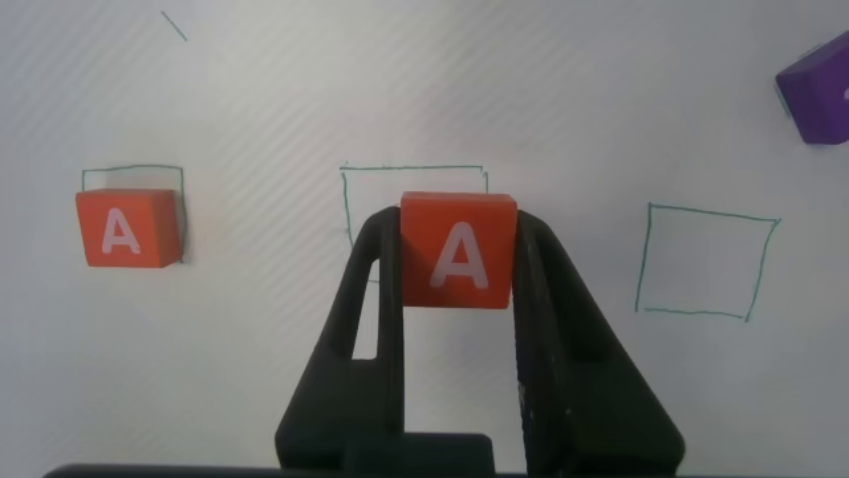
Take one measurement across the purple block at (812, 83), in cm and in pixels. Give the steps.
Physical size: about 3.3 cm
Edges: (812, 51), (812, 144)
Apparent size = 144 - 51 = 93 px
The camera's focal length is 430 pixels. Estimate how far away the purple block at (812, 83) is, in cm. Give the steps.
Depth = focal length * physical size / apparent size = 430 * 3.3 / 93 = 15.3 cm
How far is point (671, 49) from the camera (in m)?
0.16
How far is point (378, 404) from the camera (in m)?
0.07
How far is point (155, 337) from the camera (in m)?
0.19
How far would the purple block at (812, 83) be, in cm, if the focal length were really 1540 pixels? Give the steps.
Depth = focal length * physical size / apparent size = 1540 * 3.3 / 93 = 54.6 cm
